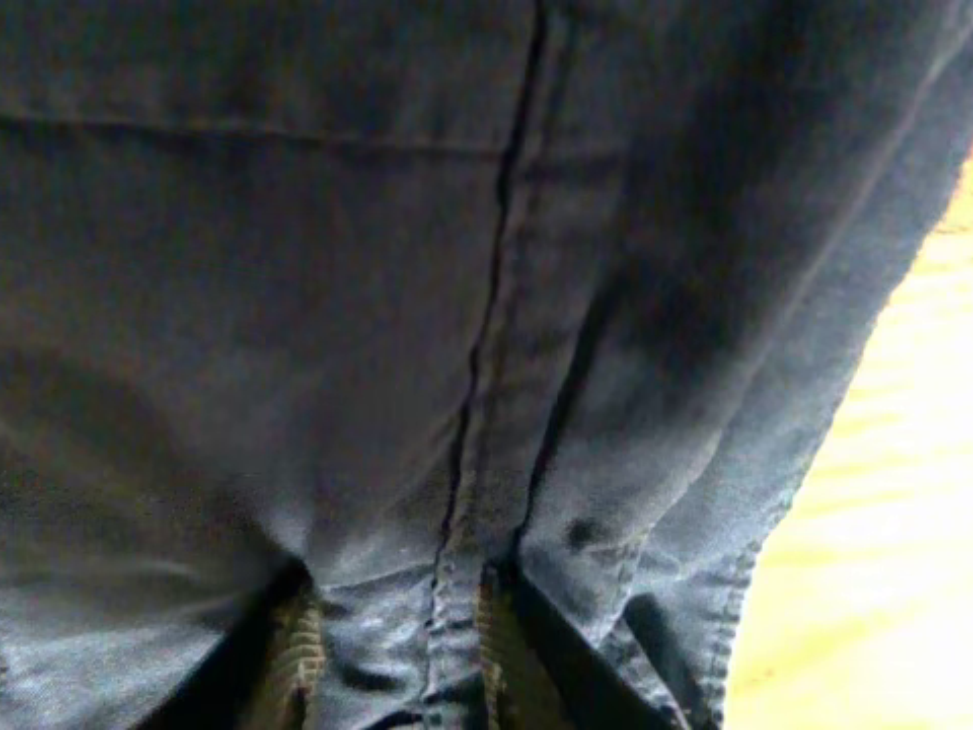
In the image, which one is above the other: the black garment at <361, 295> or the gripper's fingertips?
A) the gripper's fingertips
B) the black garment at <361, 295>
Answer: B) the black garment at <361, 295>
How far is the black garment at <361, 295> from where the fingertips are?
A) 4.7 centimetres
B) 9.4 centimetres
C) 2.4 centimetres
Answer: A) 4.7 centimetres
